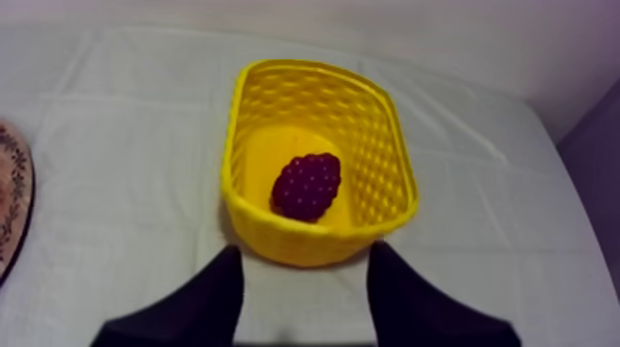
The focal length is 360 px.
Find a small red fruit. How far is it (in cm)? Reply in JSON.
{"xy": [304, 192], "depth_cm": 37.0}
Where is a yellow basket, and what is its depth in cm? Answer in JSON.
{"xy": [311, 109], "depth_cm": 44.5}
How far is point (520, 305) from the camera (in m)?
0.404
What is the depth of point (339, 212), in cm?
41.3
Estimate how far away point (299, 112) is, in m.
0.446
